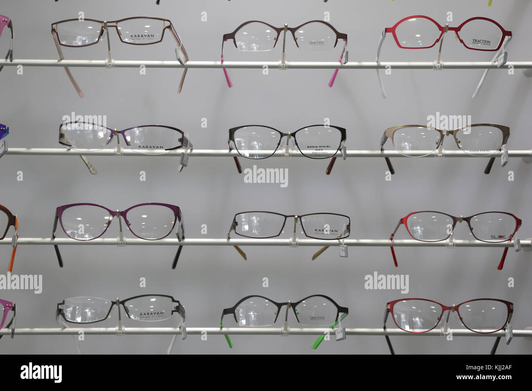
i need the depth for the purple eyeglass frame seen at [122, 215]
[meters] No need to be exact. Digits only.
0.69

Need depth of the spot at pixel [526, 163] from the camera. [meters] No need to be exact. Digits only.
0.74

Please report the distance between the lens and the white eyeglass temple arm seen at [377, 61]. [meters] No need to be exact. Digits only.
0.69

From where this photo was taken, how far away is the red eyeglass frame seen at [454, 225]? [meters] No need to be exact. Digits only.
0.69

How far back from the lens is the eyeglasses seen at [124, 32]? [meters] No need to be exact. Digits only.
0.70

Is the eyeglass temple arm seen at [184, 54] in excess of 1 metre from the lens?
No

